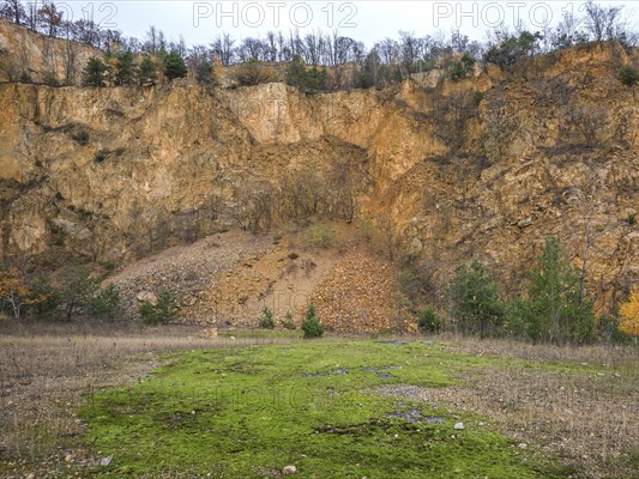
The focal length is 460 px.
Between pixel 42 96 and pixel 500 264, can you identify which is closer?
pixel 500 264

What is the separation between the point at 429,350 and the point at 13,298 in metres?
24.0

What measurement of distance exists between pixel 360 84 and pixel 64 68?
35643 millimetres

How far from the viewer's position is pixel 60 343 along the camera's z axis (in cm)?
1680

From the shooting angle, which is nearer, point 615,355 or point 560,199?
point 615,355

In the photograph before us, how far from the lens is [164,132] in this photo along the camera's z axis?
4359cm

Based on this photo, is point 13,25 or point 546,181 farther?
point 13,25

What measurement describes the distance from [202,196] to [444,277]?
904 inches

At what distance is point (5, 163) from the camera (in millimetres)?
41282

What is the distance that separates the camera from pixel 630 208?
31090 millimetres

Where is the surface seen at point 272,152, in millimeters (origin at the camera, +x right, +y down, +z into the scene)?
(-4617, -8563, 45166)

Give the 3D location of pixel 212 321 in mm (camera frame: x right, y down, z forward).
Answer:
(-7554, 5802, 32357)

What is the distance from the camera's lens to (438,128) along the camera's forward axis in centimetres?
4298

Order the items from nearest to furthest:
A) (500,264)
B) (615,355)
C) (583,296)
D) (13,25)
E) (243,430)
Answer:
(243,430) < (615,355) < (583,296) < (500,264) < (13,25)

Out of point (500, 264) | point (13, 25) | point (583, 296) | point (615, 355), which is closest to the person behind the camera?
point (615, 355)

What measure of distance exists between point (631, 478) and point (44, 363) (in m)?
13.0

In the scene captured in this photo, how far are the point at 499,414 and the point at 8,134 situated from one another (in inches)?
1910

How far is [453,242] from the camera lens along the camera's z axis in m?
36.5

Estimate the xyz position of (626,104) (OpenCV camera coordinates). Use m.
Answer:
(23.21, -10.21, 35.25)

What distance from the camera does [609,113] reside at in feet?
117

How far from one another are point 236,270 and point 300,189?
1108cm

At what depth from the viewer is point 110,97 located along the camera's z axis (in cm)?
4494

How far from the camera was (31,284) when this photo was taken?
27580mm
